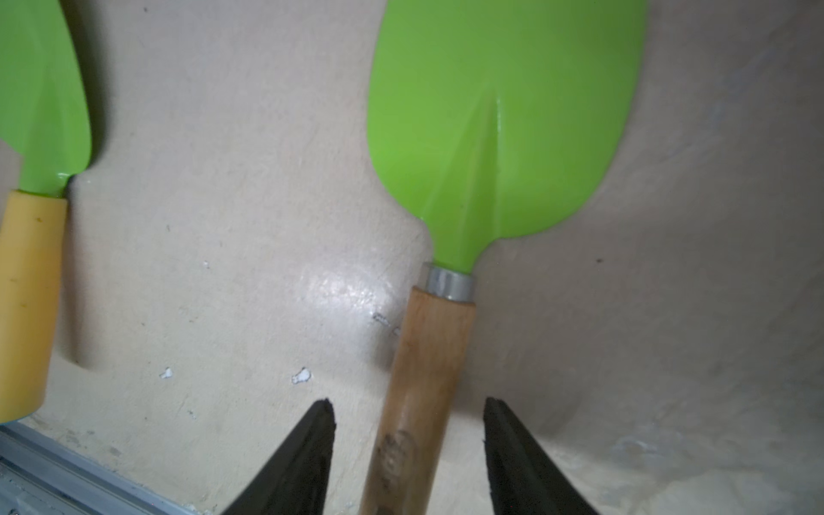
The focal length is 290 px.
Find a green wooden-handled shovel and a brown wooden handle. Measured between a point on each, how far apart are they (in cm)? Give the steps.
Green wooden-handled shovel: pixel (502, 86), depth: about 8.6 cm
Brown wooden handle: pixel (436, 326), depth: about 8.7 cm
Offset across the image: about 6.9 cm
Depth offset = 8.7 - 8.6 = 0.1 cm
Distance = sqrt(offset across the image^2 + depth offset^2) = sqrt(6.9^2 + 0.1^2) = 6.9 cm
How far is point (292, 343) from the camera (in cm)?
12.8
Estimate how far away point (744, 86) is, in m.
0.077
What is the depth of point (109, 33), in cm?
12.0
